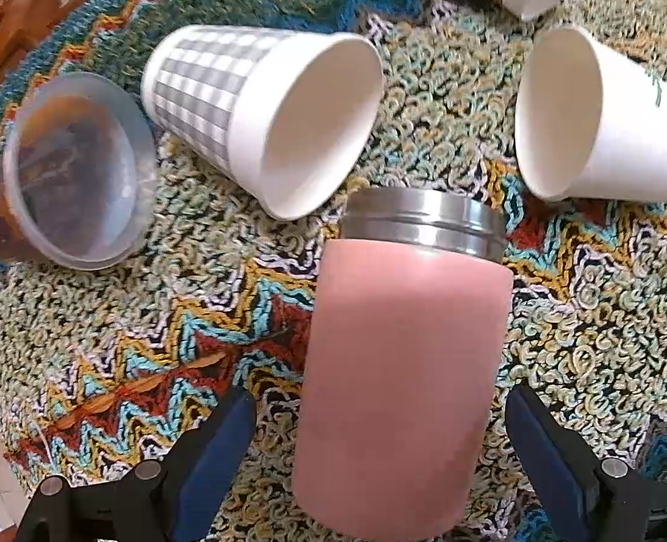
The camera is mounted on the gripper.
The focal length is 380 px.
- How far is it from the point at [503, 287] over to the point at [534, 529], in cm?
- 22 cm
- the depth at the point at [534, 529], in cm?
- 19 cm
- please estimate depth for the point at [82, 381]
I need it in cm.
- 25 cm
